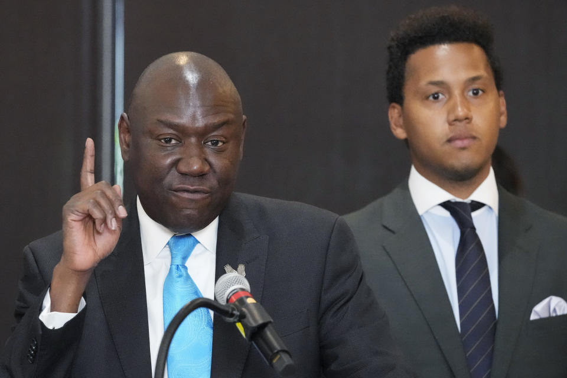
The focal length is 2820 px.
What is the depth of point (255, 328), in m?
3.941
